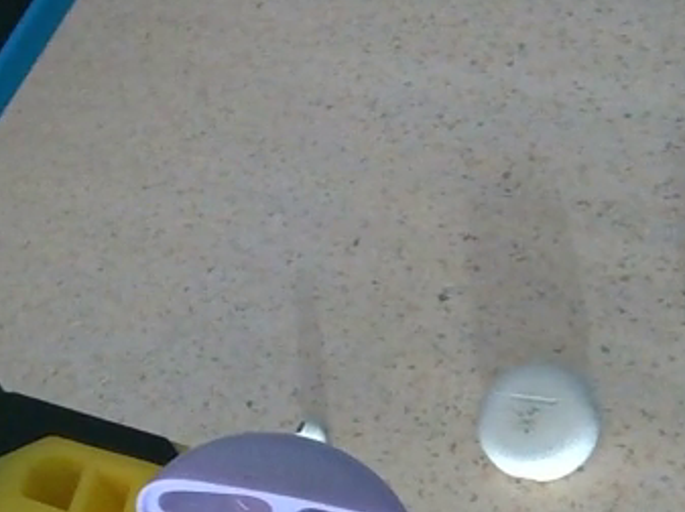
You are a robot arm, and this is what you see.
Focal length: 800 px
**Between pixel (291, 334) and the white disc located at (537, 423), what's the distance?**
About 5.9 inches

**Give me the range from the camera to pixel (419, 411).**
About 14.8 inches

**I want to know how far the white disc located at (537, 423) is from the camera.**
About 12.9 inches

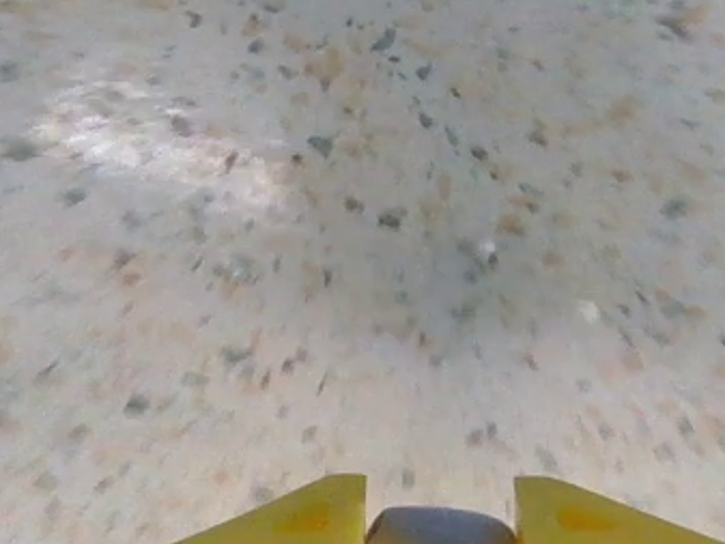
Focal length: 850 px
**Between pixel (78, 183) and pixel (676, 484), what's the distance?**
About 3.6 inches

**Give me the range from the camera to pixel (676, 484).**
About 4.7 inches

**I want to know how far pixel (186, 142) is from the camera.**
About 4.0 inches

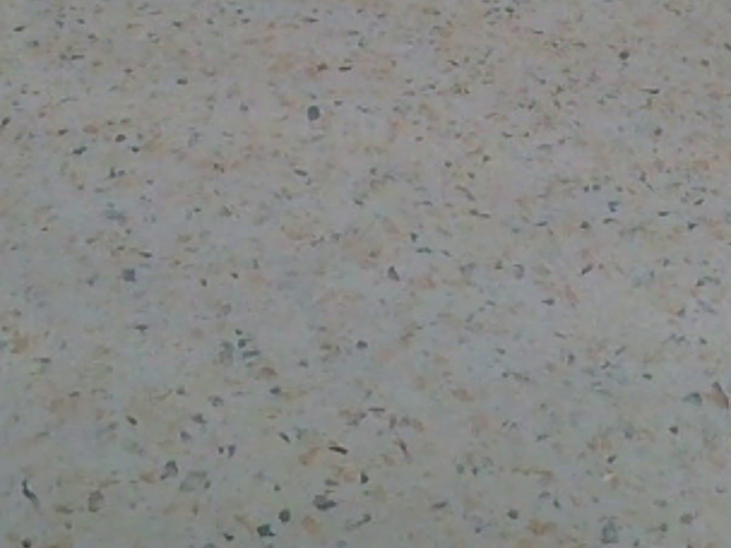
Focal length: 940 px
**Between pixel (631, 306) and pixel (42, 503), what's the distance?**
About 5.2 inches

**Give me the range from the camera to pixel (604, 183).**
About 9.5 inches

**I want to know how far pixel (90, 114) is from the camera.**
About 9.6 inches

